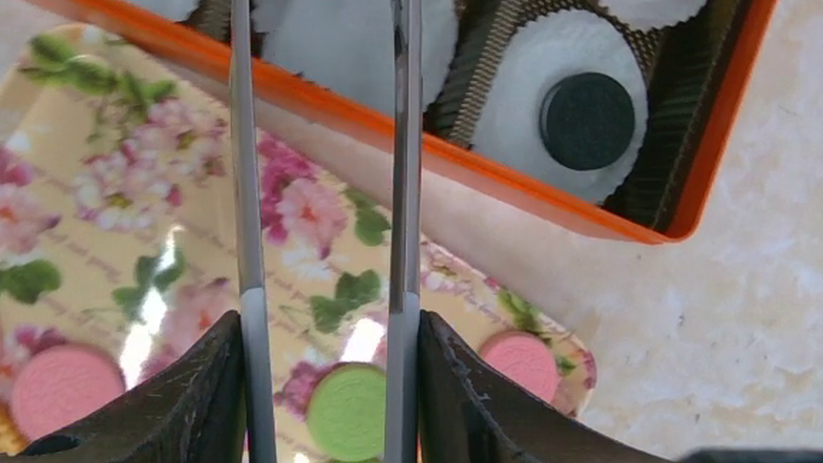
In standard image coordinates, where y grows downward, which of the black cookie at (585, 120) or the green cookie at (346, 409) has the smaller y value?
1: the green cookie
2: the black cookie
2: the black cookie
With y growing downward, would a filter keeping objects whose y is greater than the y of the black cookie at (585, 120) keep the green cookie at (346, 409)?
1: no
2: yes
2: yes
